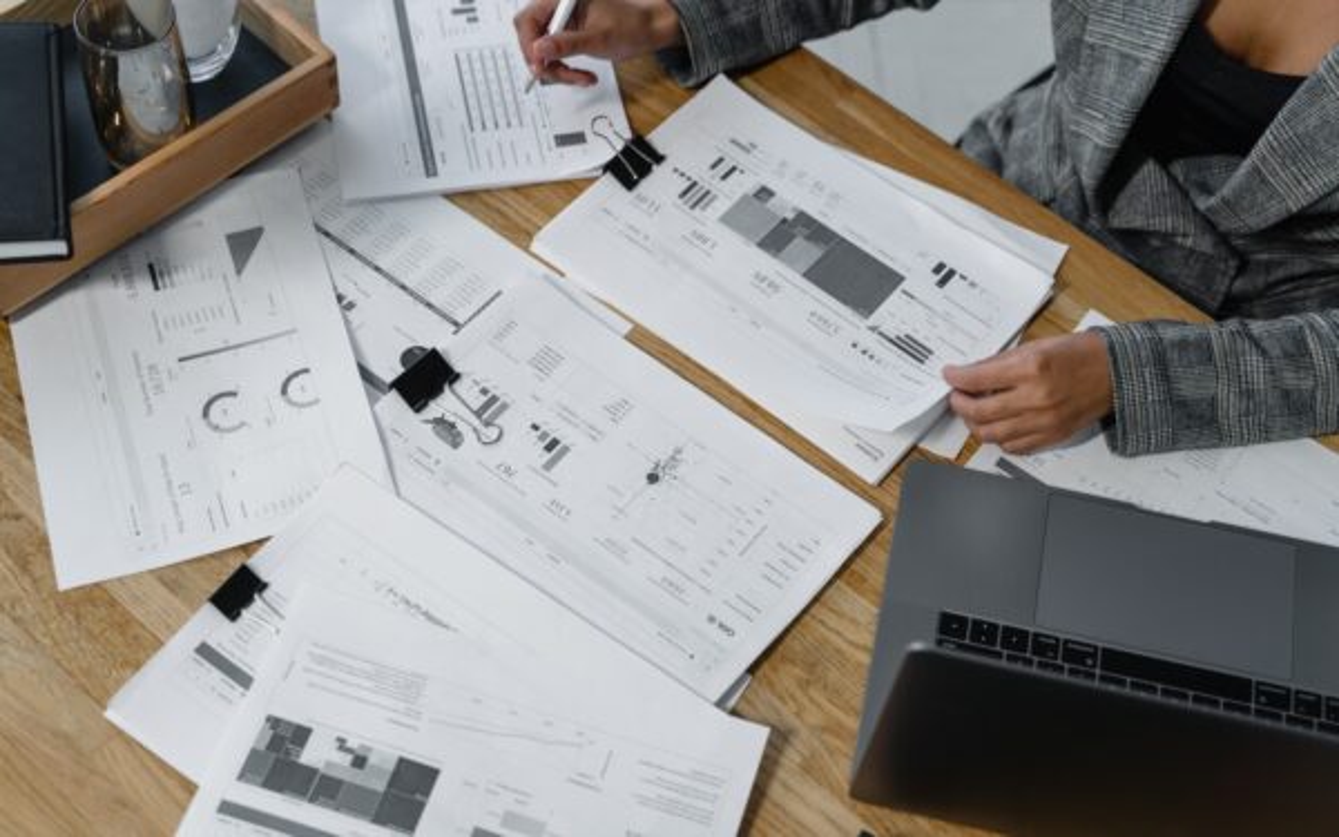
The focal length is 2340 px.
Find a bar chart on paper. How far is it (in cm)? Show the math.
Location: (619, 489)
Opposite edges: (387, 400), (793, 605)
Apparent span = √((793 − 387)² + (605 − 400)²) = 455 px
Physical span ≈ 25.0 cm
Depth = focal length × physical span ÷ apparent span = 2340 × 25.0 ÷ 455 = 128.6 cm
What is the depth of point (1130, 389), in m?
1.319
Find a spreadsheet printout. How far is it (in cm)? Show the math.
Location: (793, 266)
Opposite edges: (583, 195), (1007, 338)
Apparent span = √((1007 − 583)² + (338 − 195)²) = 447 px
Physical span ≈ 26.2 cm
Depth = focal length × physical span ÷ apparent span = 2340 × 26.2 ÷ 447 = 137.2 cm
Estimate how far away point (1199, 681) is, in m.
1.208
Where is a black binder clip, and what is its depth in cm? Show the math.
Location: (434, 385)
Opposite edges: (400, 358), (496, 443)
Apparent span = √((496 − 400)² + (443 − 358)²) = 128 px
Physical span ≈ 7.2 cm
Depth = focal length × physical span ÷ apparent span = 2340 × 7.2 ÷ 128 = 131.6 cm
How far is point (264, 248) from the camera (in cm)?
135.0
